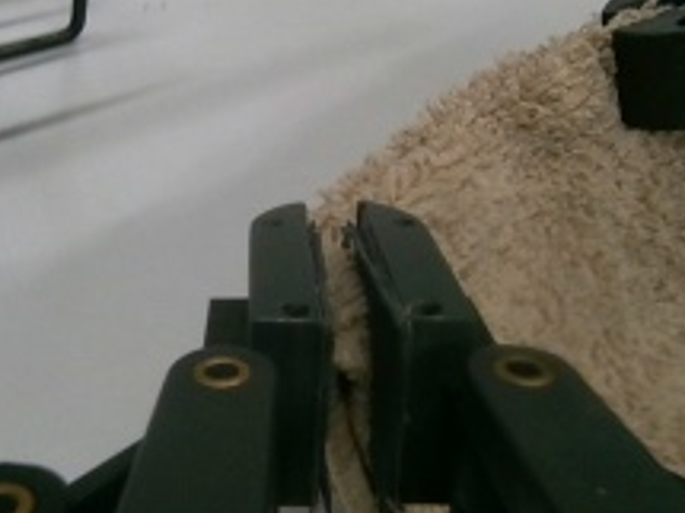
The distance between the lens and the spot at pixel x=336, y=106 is 219 millimeters.
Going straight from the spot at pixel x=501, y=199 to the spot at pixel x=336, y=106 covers 100 millimeters.
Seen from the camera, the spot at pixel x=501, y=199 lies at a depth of 132 millimeters.
